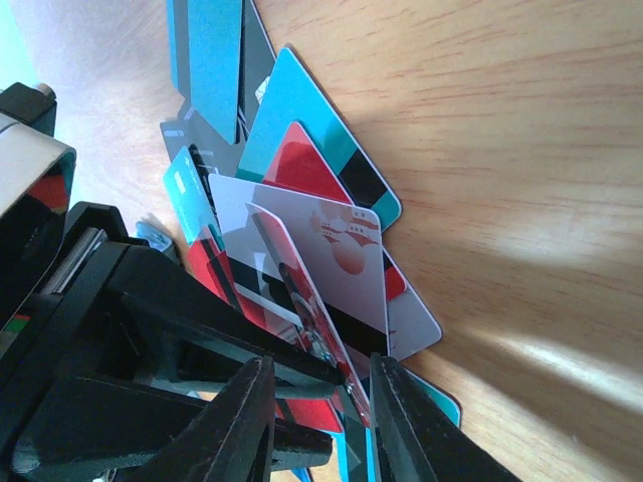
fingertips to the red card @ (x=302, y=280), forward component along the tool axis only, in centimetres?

4.0 centimetres.

